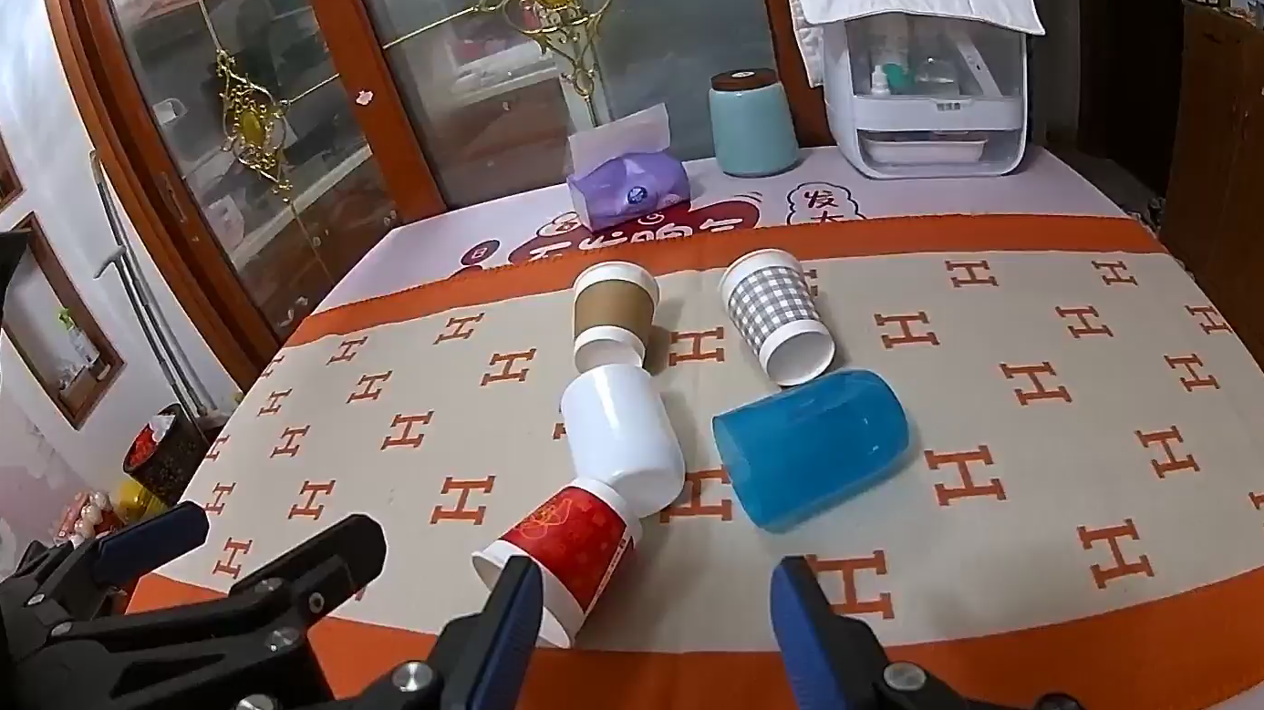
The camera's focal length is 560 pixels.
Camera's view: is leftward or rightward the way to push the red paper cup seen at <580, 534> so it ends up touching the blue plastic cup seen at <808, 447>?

rightward

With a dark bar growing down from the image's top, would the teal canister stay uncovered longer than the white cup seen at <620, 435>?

no

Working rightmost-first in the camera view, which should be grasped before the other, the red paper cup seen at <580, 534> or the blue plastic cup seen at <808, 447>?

the blue plastic cup

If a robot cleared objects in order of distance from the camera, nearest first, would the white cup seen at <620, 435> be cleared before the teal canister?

yes

